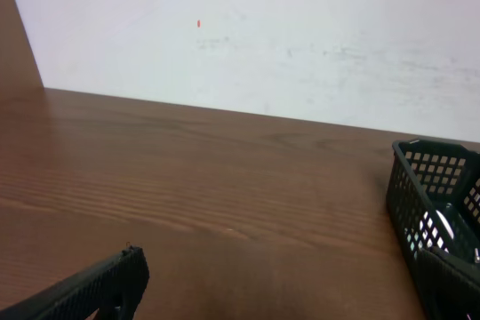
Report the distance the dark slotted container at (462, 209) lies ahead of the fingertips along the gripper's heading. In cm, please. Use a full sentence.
Along where the gripper points, the separation between its tips and the dark slotted container at (462, 209) is 25.2 centimetres.
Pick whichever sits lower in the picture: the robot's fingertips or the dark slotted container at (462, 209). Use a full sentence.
The robot's fingertips are lower in the picture.
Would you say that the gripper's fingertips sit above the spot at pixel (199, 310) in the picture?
Yes.
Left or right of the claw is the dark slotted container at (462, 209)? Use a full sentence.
In the photo, the dark slotted container at (462, 209) is found to the right of the gripper.
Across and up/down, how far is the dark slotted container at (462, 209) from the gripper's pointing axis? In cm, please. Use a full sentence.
The in-plane displacement from the gripper axis to the dark slotted container at (462, 209) amounts to 25.2 centimetres to the right and 15.9 centimetres down.
